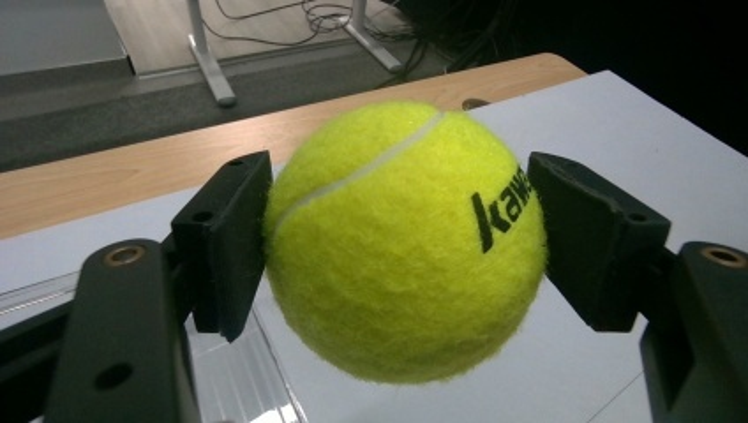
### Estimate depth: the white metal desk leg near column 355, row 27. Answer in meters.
2.012 m

